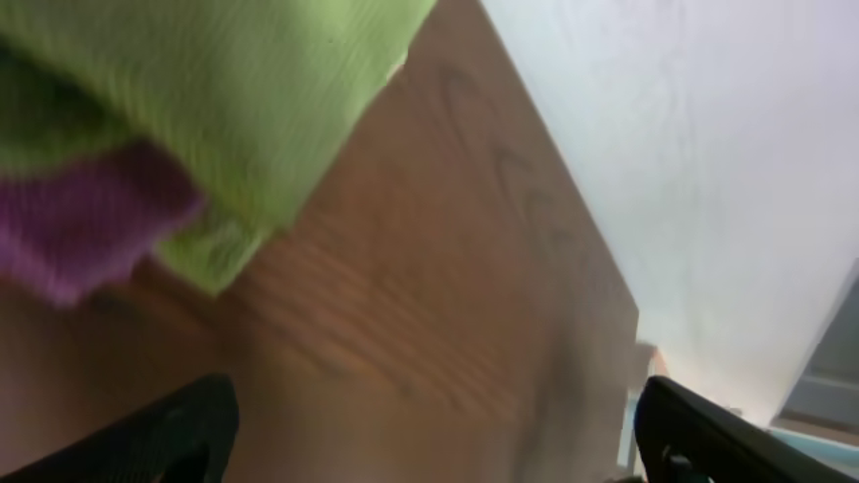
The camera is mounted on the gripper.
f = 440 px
The purple cloth at pixel x=87, y=216 relative to the end effector axis, up/down, as seen from the wrist camera?
3.5 cm up
Compute the distance along the gripper's forward axis from the finger tips to the purple cloth at pixel x=87, y=216.
1.9 cm
Horizontal alignment with the purple cloth at pixel x=87, y=216 requires moving which way, left or right?
Left
